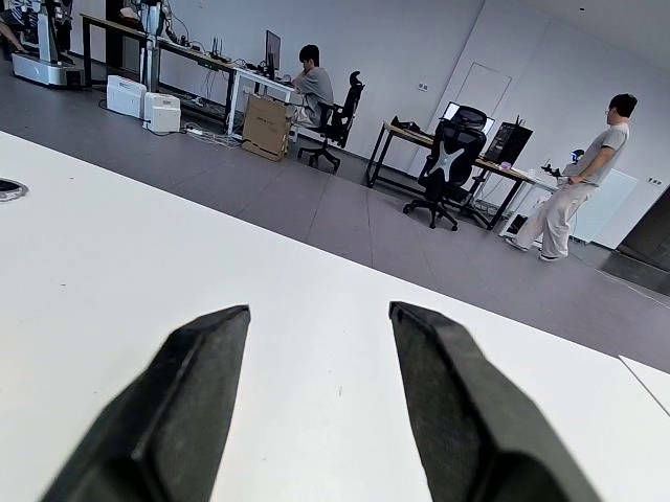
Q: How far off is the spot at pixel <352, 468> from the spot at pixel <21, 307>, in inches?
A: 9.2 in
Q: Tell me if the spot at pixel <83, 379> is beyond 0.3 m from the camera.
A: No
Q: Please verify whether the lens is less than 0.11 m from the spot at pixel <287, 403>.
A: No
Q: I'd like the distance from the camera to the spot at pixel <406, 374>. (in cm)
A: 8.9 cm
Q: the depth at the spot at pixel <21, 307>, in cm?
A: 20.5 cm
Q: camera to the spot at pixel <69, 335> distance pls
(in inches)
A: 7.9 in
